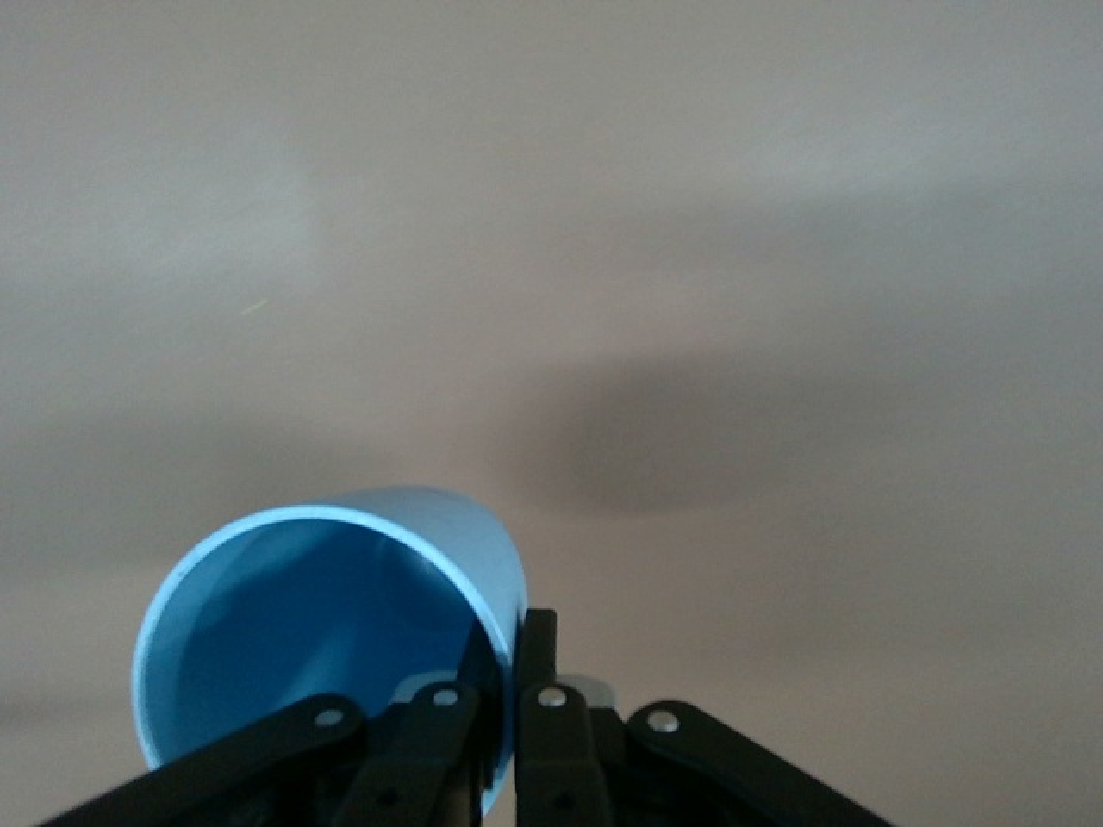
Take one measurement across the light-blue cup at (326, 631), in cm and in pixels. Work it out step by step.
True size ≈ 7.6 cm
Opposite edges: (149, 609), (513, 656)
Size in pixels = √((513 − 149)² + (656 − 609)²) = 367 px
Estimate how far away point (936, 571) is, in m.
0.381
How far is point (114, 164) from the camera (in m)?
0.301
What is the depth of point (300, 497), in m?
0.349
